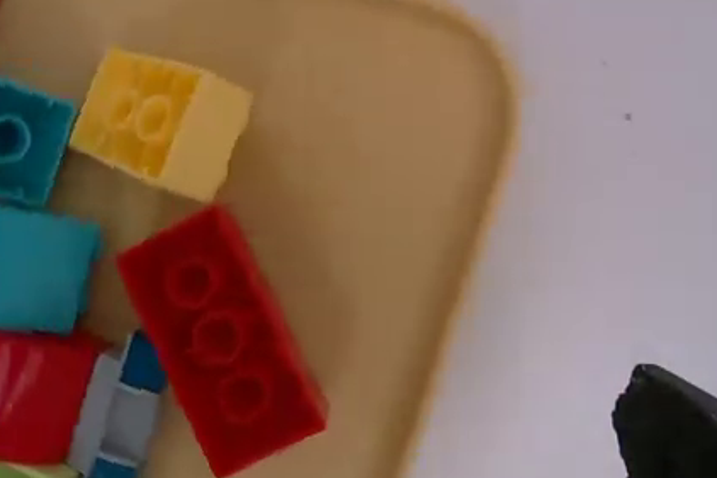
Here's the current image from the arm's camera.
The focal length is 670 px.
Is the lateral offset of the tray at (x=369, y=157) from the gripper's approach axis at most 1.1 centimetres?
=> No
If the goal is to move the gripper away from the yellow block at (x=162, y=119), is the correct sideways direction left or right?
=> Right
